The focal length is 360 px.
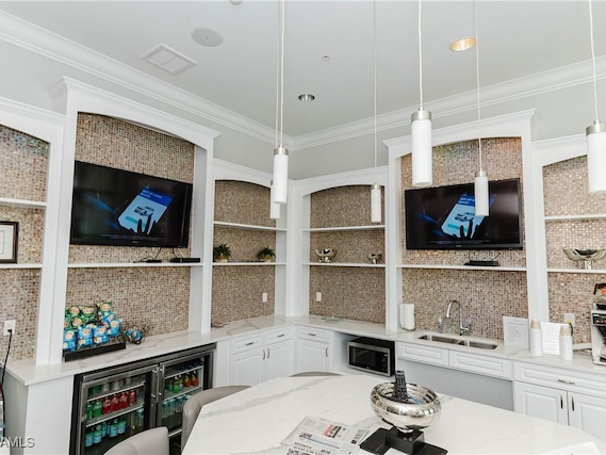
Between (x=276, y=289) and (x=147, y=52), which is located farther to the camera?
(x=276, y=289)

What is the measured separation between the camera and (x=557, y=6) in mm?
2363

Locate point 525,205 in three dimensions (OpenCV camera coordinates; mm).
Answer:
(1863, -188, 3021)

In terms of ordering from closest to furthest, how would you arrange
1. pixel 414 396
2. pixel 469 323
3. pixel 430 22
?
pixel 414 396 < pixel 430 22 < pixel 469 323

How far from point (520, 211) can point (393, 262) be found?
3.95 feet

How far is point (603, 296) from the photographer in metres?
2.64

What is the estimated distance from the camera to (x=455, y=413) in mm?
1787

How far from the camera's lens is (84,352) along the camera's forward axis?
8.30ft

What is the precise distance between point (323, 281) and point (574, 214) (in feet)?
8.63

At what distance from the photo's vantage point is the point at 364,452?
56.5 inches

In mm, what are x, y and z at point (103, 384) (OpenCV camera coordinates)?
(-1391, 1092, 2503)

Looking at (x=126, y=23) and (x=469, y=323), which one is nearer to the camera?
(x=126, y=23)

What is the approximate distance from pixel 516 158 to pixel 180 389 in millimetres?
3586

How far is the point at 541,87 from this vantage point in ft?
10.5

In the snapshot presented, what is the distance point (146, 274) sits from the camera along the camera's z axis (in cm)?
329

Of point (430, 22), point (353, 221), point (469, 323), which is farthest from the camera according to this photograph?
point (353, 221)

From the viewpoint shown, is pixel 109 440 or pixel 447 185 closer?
pixel 109 440

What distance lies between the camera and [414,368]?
3406 millimetres

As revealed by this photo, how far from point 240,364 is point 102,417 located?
3.84ft

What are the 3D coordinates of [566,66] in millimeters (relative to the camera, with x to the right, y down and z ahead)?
(2223, -1360, 3052)

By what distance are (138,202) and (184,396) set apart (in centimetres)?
173

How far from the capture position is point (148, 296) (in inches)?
129

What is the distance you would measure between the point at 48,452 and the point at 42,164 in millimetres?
1912
